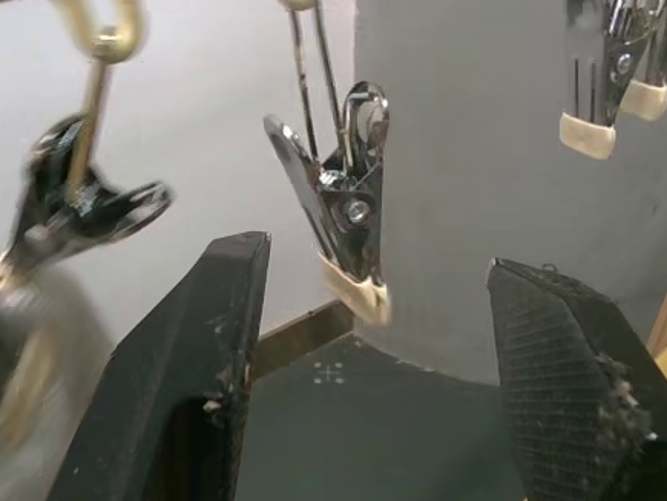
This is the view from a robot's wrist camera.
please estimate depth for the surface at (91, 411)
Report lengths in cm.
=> 6.4 cm
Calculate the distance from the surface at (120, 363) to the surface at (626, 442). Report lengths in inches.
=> 2.2 in
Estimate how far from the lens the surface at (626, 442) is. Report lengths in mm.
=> 64 mm
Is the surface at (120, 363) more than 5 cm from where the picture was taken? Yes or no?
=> yes
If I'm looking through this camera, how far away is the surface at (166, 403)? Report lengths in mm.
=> 62 mm
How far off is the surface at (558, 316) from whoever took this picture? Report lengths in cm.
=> 8.0 cm
